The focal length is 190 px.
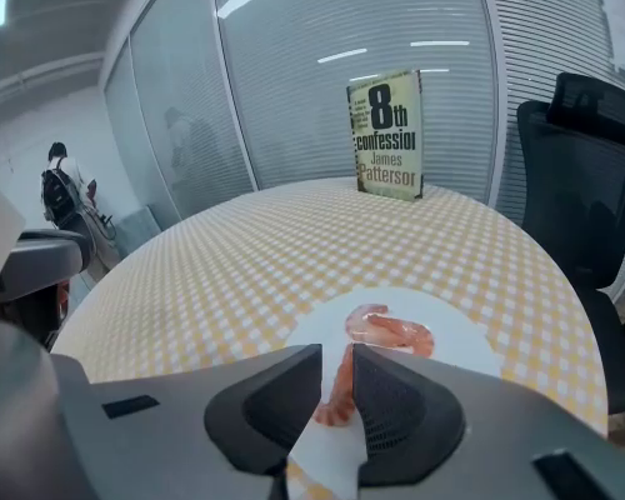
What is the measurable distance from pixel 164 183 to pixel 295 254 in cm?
180.5

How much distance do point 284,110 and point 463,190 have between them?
0.779 meters

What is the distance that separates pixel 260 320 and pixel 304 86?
2.691 ft

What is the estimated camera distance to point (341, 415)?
92mm

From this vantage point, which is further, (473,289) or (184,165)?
(184,165)

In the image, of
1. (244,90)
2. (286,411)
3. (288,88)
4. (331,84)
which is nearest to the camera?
(286,411)

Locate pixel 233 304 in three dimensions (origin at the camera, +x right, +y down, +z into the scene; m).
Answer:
(-0.093, 0.063, 0.211)

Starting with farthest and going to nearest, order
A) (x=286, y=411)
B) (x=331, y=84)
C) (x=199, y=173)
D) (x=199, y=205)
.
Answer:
(x=199, y=205), (x=199, y=173), (x=331, y=84), (x=286, y=411)

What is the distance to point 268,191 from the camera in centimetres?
70.3

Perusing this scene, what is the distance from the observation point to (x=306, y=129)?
2.310ft

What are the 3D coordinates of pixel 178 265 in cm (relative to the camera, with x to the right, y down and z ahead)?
(-26.7, 3.0, 34.0)

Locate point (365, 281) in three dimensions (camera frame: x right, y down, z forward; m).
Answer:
(0.056, 0.034, 0.193)

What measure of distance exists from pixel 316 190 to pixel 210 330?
47.1 centimetres

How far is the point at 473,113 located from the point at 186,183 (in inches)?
65.80

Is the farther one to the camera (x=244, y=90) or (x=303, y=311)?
(x=244, y=90)

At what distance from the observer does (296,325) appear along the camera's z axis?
0.166 m

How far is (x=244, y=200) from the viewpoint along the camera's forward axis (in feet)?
2.208

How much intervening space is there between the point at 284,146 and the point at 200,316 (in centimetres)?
79.6

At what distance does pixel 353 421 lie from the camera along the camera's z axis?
0.087 metres

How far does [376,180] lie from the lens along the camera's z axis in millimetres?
403

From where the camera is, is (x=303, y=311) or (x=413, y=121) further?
(x=413, y=121)

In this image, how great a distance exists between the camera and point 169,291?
0.267 meters

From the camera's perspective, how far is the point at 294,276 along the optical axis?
0.229m
